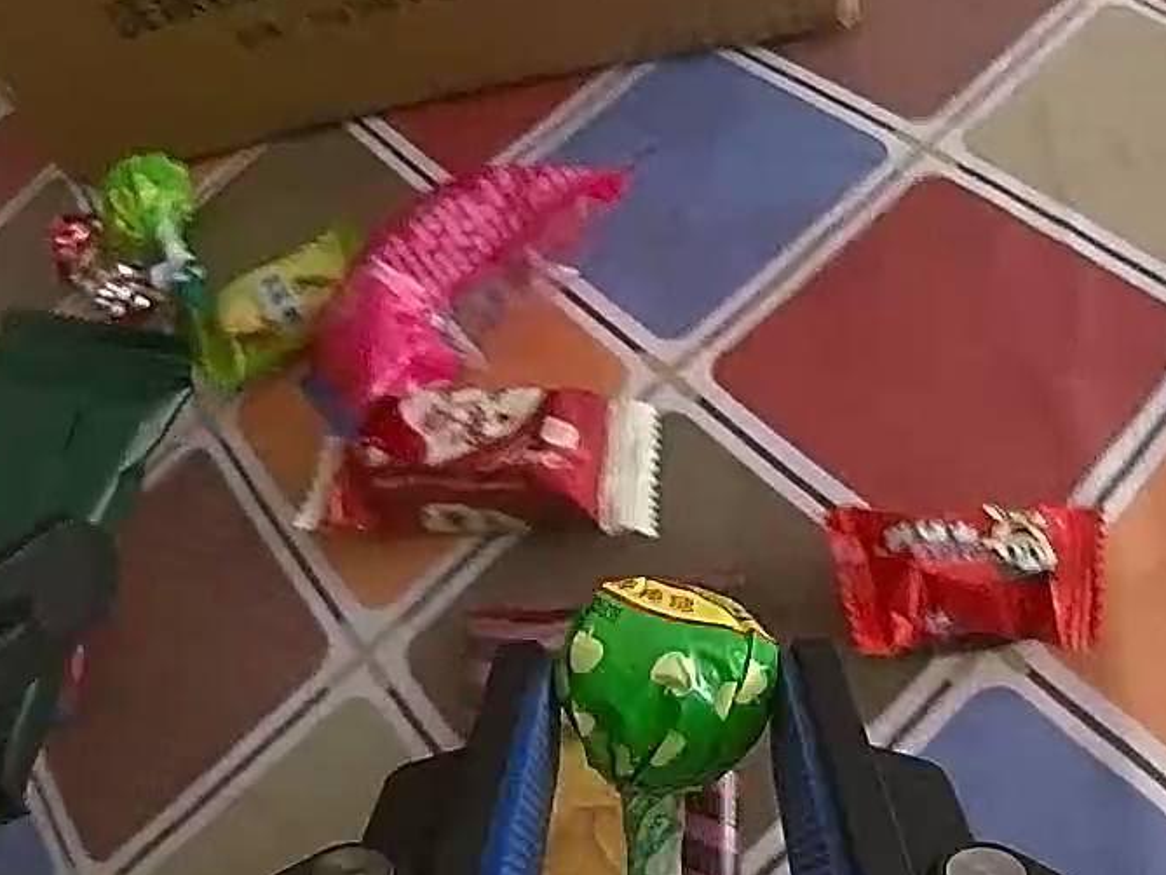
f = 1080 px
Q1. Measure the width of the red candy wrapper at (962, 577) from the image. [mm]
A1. Around 19 mm across.

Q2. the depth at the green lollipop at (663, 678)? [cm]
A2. 10.7 cm or so.

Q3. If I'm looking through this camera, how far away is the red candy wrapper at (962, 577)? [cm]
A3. 14.7 cm.

